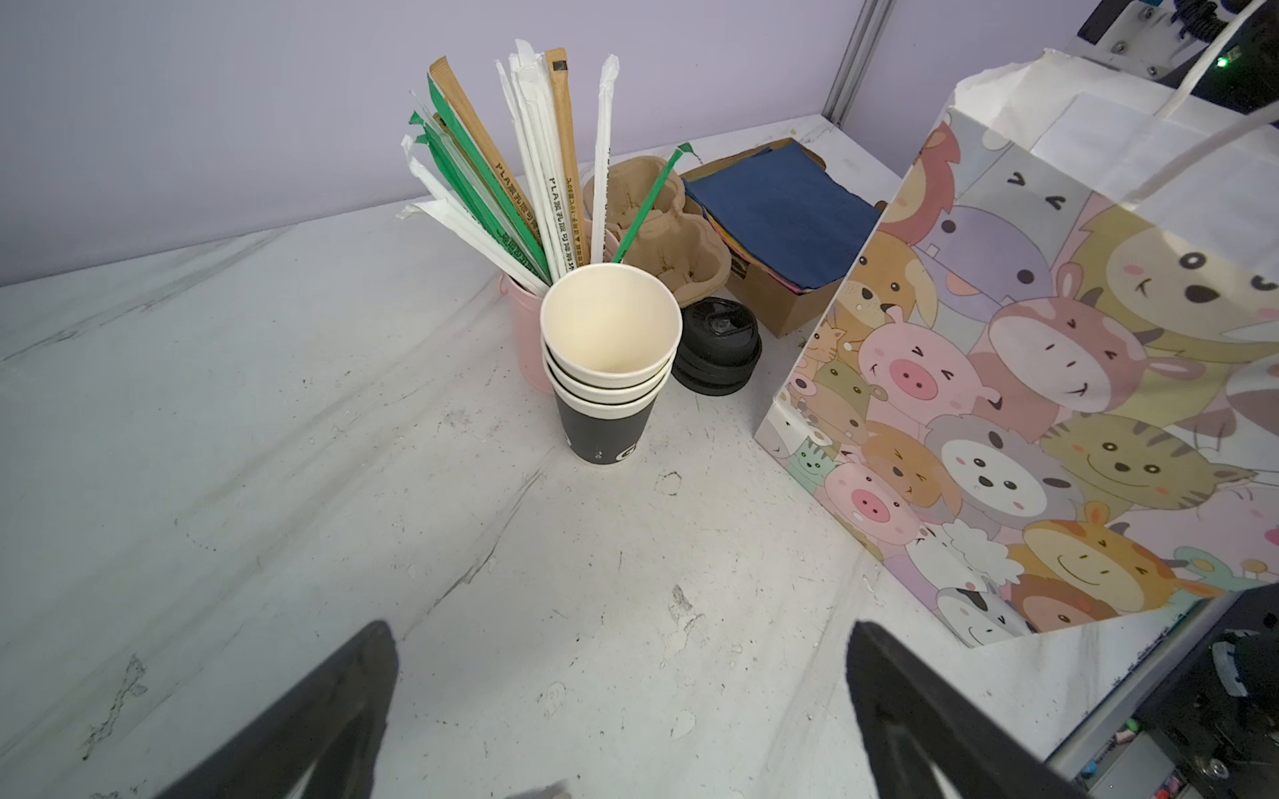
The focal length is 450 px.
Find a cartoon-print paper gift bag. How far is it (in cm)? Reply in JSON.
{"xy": [1023, 414], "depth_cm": 21.8}
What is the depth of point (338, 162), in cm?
51.3
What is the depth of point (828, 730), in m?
0.292
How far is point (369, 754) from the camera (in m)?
0.084
